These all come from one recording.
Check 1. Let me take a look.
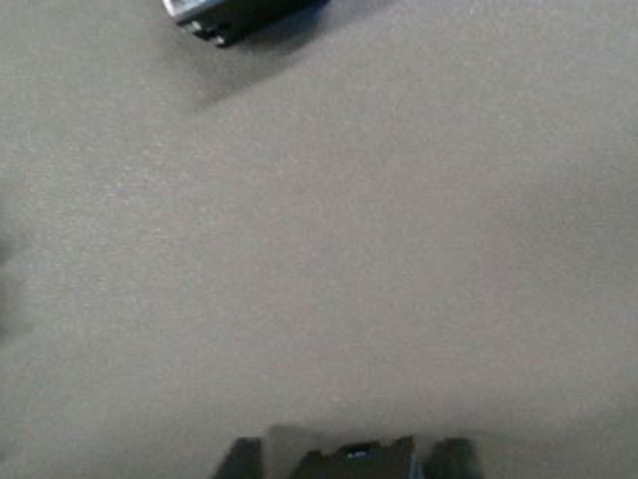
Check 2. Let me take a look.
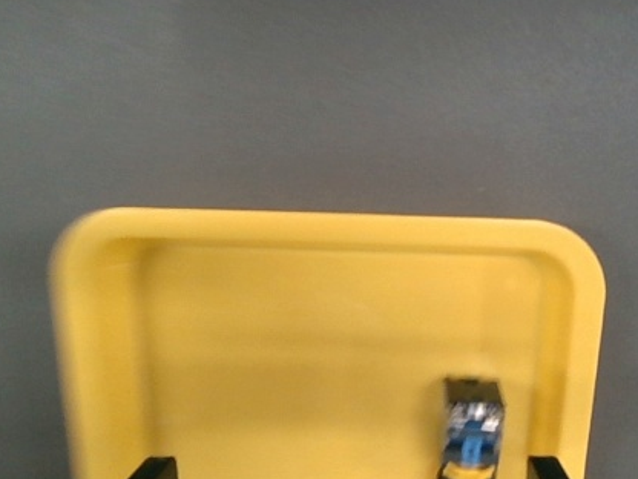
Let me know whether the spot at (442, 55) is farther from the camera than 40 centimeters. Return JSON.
{"result": false}

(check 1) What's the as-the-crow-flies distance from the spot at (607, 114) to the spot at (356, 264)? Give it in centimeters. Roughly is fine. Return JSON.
{"result_cm": 7}

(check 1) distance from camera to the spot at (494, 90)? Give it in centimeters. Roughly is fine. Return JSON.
{"result_cm": 15}

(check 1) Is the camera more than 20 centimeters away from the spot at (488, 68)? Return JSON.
{"result": false}

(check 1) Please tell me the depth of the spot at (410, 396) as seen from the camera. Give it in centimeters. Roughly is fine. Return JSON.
{"result_cm": 16}

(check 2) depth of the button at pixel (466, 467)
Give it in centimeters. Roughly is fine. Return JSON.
{"result_cm": 29}

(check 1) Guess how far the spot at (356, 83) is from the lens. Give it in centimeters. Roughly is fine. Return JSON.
{"result_cm": 15}

